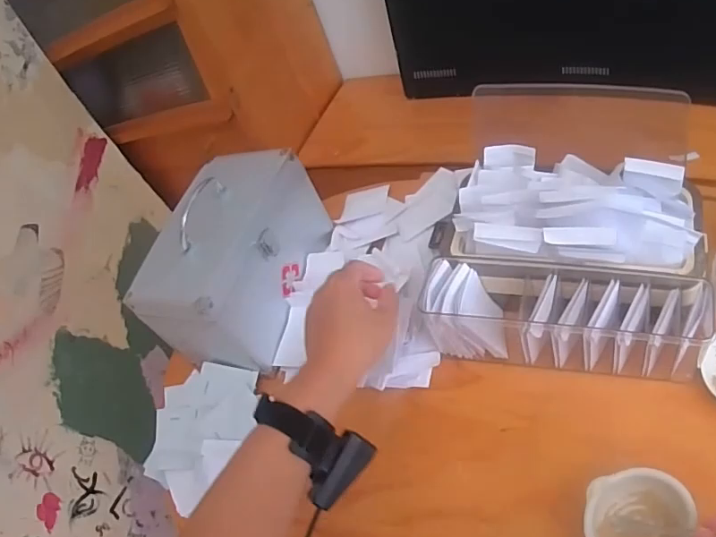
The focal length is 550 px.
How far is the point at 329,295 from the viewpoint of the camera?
1.545 feet

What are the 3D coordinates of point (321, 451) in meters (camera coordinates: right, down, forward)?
(-0.032, 0.135, 0.403)

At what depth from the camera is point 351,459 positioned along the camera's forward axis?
17.00 inches

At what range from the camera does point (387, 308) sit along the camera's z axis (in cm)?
47.8

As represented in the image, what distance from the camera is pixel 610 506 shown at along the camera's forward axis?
1.363 ft

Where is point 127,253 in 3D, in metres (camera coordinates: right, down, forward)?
(-0.556, -0.055, 1.235)

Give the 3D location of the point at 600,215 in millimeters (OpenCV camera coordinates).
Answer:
(217, -53, 468)

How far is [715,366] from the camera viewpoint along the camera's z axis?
461 millimetres

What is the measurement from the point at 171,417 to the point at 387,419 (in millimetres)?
291

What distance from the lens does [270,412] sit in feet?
1.37

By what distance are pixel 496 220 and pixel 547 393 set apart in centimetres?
18.2

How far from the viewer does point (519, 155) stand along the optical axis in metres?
0.59

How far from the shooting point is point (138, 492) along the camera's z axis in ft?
3.90

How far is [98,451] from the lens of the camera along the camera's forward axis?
44.22 inches
